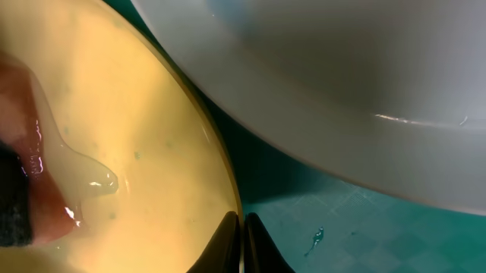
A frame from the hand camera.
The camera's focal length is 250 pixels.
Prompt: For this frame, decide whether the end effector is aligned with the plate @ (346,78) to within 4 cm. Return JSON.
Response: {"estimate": false}

